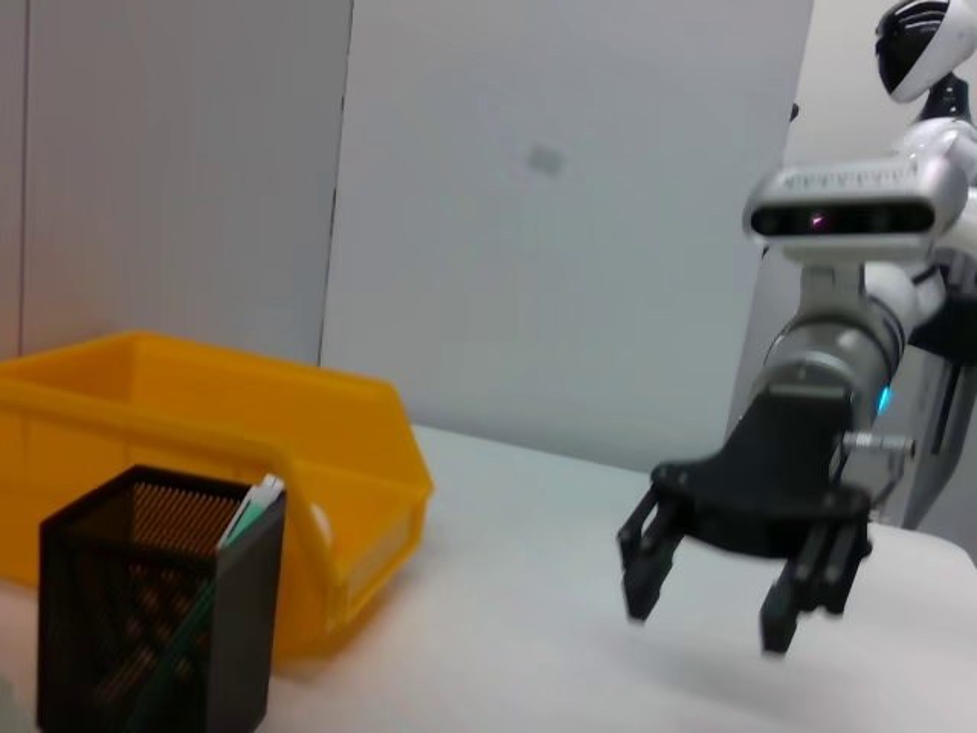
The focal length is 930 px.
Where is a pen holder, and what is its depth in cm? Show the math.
Location: (157, 622)
Endpoints: (39, 598), (274, 604)
Size in the image = √((274 − 39)² + (604 − 598)²) = 235 px
Physical size ≈ 9.5 cm
Depth = focal length × physical size ÷ size in the image = 930 × 9.5 ÷ 235 = 37.6 cm
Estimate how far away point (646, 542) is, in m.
0.442
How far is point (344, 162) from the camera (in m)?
0.884
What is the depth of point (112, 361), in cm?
58.3
